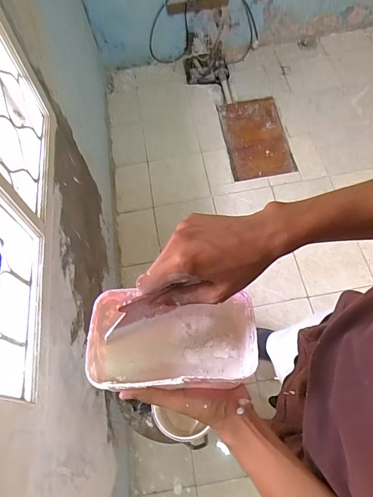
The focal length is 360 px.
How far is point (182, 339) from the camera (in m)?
0.389
